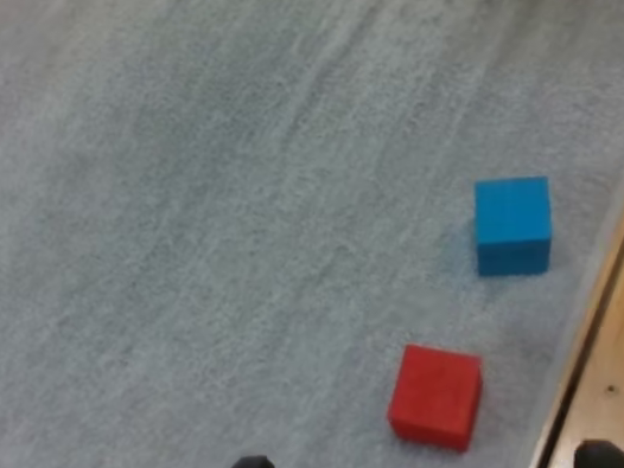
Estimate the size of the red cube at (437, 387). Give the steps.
Real span ≈ 4.8 cm
Edge pixels: (425, 442), (445, 351)
Span in pixels = √((445 - 425)² + (442 - 351)²) = 93 px
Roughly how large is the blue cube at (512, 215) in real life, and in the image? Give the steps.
Real span ≈ 5.4 cm
Edge pixels: (511, 179), (515, 274)
Span in pixels = √((515 - 511)² + (274 - 179)²) = 95 px
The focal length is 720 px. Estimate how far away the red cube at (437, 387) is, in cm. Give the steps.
Distance from the camera = focal length × real span / span in pixels = 720 × 4.8 / 93 = 37.2 cm
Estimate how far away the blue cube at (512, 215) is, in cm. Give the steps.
Distance from the camera = focal length × real span / span in pixels = 720 × 5.4 / 95 = 40.9 cm
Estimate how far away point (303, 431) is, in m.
0.397
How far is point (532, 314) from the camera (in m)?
0.405
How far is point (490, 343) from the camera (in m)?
0.402
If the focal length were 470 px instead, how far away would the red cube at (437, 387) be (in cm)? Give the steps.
Distance from the camera = focal length × real span / span in pixels = 470 × 4.8 / 93 = 24.3 cm
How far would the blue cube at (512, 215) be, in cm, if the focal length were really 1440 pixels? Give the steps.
Distance from the camera = focal length × real span / span in pixels = 1440 × 5.4 / 95 = 81.9 cm
